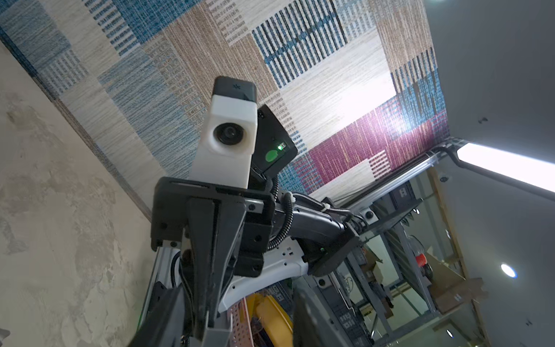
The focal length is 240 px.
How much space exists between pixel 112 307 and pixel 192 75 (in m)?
0.515

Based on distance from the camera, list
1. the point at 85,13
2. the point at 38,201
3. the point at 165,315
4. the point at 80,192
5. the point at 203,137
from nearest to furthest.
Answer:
1. the point at 165,315
2. the point at 203,137
3. the point at 38,201
4. the point at 80,192
5. the point at 85,13

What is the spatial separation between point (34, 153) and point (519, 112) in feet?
7.382

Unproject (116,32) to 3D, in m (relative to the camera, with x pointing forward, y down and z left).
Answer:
(0.527, -0.326, 0.397)

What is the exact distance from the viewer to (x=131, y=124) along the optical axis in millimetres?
608

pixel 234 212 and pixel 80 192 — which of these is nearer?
pixel 234 212

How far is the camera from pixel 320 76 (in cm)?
69.2

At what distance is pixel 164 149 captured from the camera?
0.654 meters

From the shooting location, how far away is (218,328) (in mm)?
127

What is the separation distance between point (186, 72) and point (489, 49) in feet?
5.646

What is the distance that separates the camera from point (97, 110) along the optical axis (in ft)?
1.879

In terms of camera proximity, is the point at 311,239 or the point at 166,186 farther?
the point at 311,239

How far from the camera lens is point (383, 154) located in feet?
2.783

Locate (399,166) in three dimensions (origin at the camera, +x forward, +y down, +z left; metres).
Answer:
(0.885, -0.026, -0.390)

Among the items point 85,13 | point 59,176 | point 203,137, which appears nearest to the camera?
point 203,137

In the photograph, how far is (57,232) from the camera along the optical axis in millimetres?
361

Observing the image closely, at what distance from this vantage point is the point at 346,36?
672 mm

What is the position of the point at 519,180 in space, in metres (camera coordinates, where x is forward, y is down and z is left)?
(0.659, 0.012, -0.536)

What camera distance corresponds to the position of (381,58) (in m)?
0.721

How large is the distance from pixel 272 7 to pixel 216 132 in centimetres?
57.3

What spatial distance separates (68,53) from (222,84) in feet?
2.086

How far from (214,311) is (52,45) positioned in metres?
0.730

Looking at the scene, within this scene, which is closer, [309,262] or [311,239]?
[311,239]
